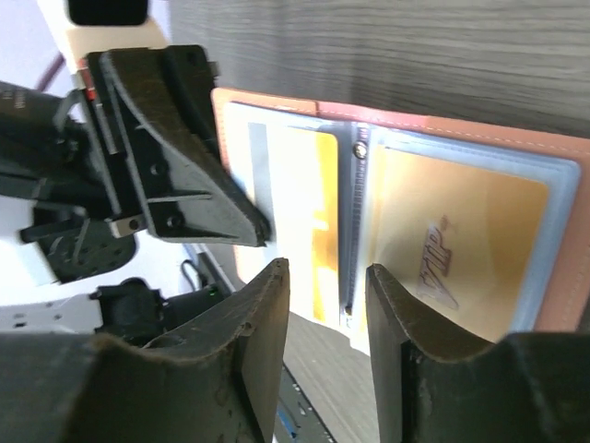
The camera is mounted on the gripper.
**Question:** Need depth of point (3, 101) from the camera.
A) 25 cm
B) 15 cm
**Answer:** A

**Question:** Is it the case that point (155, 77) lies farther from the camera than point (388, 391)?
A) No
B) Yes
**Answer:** B

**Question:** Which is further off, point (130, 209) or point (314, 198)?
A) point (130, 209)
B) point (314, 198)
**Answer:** A

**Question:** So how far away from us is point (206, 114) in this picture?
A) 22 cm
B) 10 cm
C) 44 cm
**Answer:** A

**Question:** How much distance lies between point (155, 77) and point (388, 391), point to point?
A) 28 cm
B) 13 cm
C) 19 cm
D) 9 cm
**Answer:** C

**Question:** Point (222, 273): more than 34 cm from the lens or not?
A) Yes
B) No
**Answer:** A

